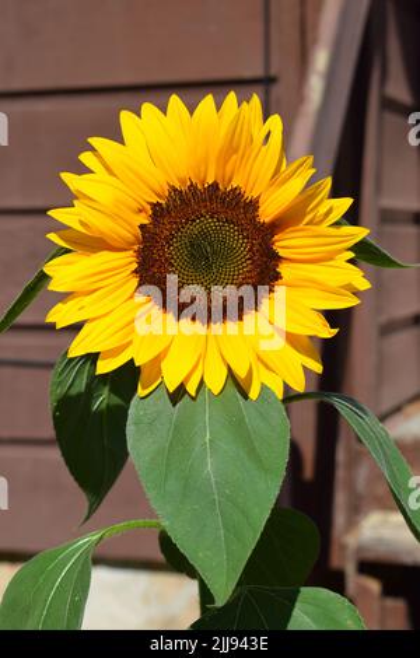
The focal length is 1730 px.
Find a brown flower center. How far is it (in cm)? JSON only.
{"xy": [207, 242], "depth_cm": 109.5}
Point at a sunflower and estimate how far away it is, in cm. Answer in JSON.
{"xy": [205, 247], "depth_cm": 110.9}
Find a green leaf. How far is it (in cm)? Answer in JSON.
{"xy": [212, 473], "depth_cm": 99.3}
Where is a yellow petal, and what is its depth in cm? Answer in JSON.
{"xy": [214, 366], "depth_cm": 104.8}
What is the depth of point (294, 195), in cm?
106.0
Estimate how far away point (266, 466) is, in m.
0.993
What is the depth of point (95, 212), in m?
1.065
